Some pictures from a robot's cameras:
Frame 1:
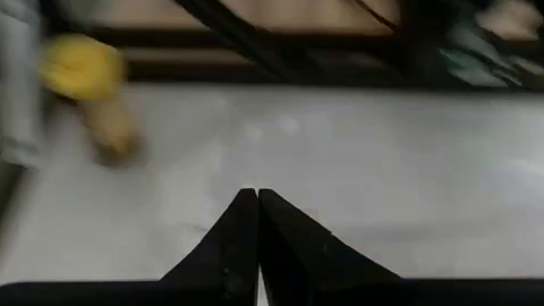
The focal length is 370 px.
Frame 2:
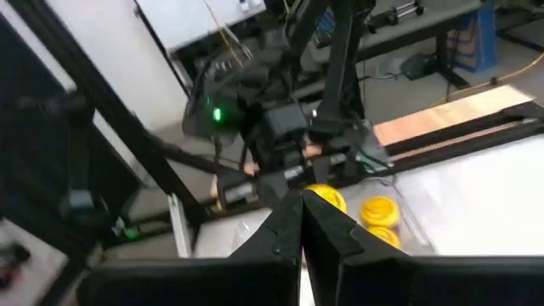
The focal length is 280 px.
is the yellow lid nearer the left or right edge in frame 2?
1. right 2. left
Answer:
1
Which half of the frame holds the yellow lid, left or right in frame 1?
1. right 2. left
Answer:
2
